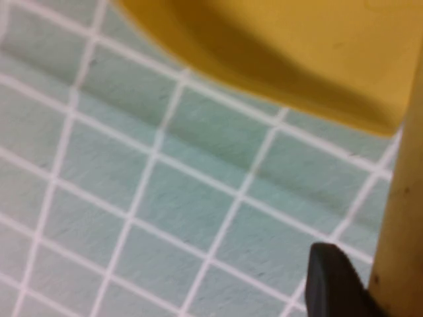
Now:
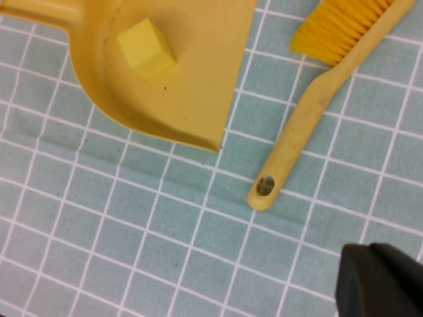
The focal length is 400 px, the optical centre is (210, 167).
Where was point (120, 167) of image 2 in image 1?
[164, 134]
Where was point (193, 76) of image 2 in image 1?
out of view
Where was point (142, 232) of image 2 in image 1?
[200, 260]
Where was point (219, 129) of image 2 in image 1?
[409, 80]
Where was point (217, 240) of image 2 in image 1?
hidden
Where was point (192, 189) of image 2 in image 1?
[315, 204]
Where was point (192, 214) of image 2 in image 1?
[304, 249]
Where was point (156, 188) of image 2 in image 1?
[237, 187]
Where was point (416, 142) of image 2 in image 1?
out of view
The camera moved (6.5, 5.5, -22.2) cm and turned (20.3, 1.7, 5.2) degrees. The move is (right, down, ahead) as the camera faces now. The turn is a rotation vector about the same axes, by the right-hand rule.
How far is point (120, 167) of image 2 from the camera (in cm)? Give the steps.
Match in image 1: (164, 134)
Lens distortion: small
Corrected for the turn = (164, 134) rotated by (-20.3, -1.7, -5.2) degrees = (154, 284)
Parallax in y = 284 - 167 = 117 px
Pixels from centre = 284 - 167 = 117 px
Depth = (focal length * move down - pixels from centre * move ahead) / parallax = (400 * 5.5 - 117 * (-22.2)) / 117 = (2200 - (-2597.4)) / 117 = 4797.4 / 117 = 41.0 cm
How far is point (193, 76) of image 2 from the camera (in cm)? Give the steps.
Match in image 1: out of view, so can't triangulate
Depth by eye ~ 40.1 cm
